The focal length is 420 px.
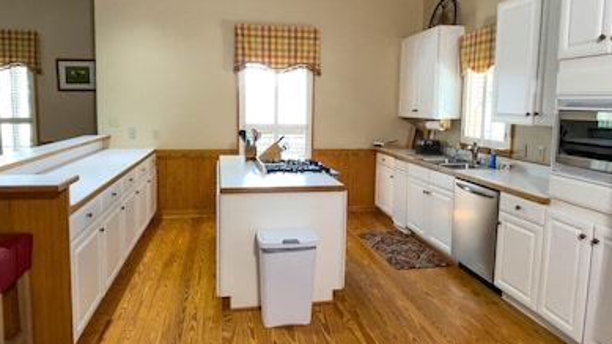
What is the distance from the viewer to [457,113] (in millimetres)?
4380

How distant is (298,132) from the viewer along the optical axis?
5.10 m

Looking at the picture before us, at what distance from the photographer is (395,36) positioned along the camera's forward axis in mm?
5198

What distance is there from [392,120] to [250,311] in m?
3.35

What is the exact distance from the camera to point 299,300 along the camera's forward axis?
8.55 ft

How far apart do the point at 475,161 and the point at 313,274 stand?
7.10 feet

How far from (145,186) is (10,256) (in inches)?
93.6

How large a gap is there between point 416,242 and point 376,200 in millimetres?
1189

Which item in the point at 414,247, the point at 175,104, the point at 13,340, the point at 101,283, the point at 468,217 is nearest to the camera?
the point at 13,340

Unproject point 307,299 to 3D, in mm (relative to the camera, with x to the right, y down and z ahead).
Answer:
(8, 782, 2617)

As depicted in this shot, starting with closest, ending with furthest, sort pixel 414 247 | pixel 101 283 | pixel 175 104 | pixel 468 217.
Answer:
pixel 101 283 → pixel 468 217 → pixel 414 247 → pixel 175 104

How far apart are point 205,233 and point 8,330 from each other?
2.37 m

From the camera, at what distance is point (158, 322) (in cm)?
264

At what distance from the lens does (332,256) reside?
2908mm

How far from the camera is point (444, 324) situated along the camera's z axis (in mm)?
2705

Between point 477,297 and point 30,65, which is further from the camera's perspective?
point 30,65

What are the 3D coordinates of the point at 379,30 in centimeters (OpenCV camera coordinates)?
(92, -177, 515)

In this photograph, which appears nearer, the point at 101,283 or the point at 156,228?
the point at 101,283

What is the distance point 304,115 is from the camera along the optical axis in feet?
16.7

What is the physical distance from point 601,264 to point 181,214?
4096 mm

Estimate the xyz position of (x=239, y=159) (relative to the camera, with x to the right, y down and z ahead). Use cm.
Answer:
(-64, -13, 400)

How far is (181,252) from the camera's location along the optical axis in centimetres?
387

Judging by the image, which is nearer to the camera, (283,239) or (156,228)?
(283,239)
